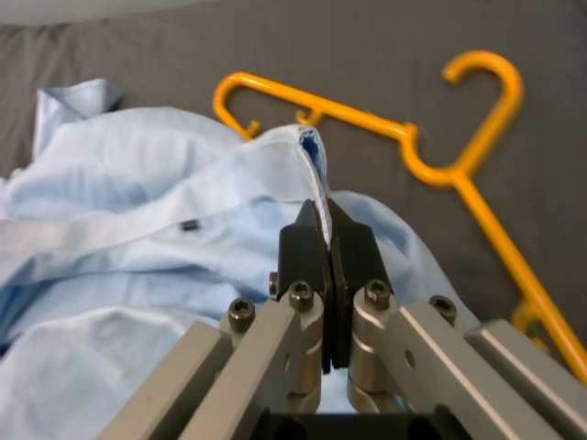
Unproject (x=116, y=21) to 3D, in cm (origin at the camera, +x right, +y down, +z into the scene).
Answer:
(-30.2, -26.0, 50.7)

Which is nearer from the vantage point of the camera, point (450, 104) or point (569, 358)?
point (569, 358)

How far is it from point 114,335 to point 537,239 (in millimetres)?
303

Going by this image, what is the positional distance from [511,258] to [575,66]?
0.515ft

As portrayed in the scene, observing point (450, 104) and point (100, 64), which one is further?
point (100, 64)

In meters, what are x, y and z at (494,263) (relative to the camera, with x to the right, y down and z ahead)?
(0.144, 0.022, 0.207)

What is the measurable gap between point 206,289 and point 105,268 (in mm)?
99

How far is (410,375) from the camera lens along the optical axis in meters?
0.076

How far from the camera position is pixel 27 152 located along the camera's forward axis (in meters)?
0.418

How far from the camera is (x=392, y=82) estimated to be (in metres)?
0.287

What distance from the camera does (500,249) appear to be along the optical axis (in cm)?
20.3

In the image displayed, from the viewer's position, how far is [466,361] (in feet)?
0.206

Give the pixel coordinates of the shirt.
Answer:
(316, 165)

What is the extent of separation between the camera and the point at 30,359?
0.686 feet

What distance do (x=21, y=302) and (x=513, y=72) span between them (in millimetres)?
436

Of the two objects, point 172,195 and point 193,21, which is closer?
point 172,195

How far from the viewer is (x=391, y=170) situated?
0.253 meters

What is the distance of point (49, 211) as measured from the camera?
28.4 centimetres

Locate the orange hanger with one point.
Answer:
(433, 174)
